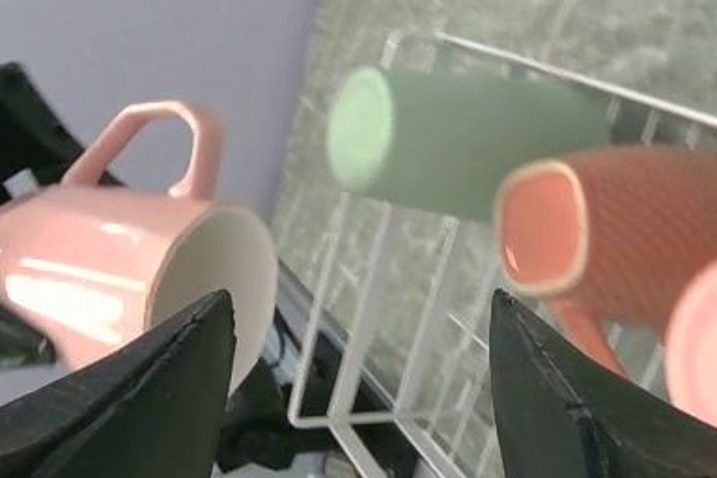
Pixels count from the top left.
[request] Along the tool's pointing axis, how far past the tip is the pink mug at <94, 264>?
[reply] 7 centimetres
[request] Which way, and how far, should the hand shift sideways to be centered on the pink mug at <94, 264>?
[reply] left 10 centimetres
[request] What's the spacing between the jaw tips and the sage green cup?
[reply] 19 centimetres
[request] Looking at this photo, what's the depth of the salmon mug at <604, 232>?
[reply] 26 centimetres
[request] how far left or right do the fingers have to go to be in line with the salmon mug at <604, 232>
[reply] right 8 centimetres
